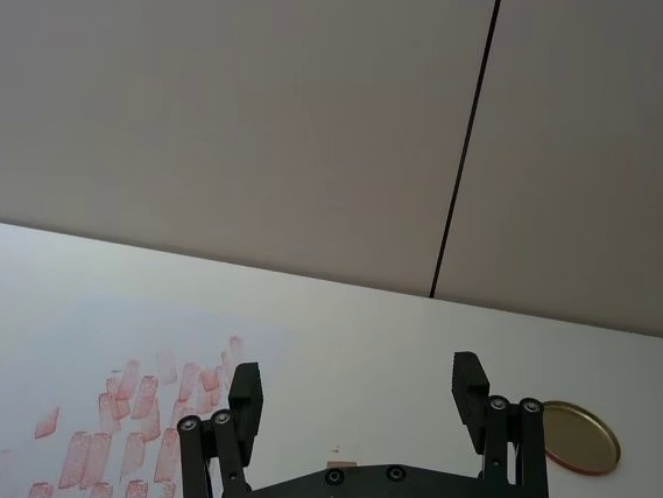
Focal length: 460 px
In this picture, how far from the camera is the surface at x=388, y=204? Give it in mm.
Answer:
470mm
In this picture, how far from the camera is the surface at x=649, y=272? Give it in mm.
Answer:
450mm
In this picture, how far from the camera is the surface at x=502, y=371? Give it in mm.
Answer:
418mm
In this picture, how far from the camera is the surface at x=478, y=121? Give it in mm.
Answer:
413mm
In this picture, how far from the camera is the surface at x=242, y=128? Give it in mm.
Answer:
458mm
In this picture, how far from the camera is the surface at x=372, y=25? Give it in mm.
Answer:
391mm
